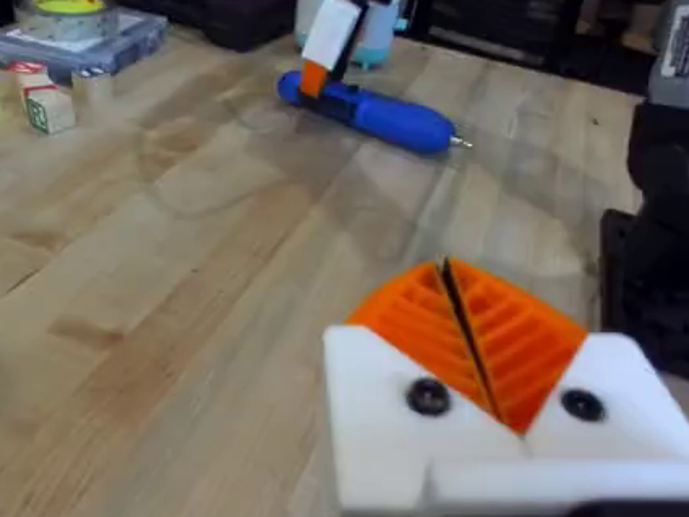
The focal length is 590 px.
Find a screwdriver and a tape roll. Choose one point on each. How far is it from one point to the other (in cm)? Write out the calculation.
Screwdriver: at (407, 125), depth ≈ 60.5 cm
Tape roll: at (62, 15), depth ≈ 65.1 cm
Difference in the image plane ≈ 39.5 cm
Depth difference = 65.1 - 60.5 = 4.6 cm
Distance = √(difference in the image plane² + depth difference²) = √(39.5² + 4.6²) = 39.8 cm
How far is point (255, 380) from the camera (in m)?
0.358
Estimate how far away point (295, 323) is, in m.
0.401
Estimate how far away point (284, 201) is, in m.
0.518
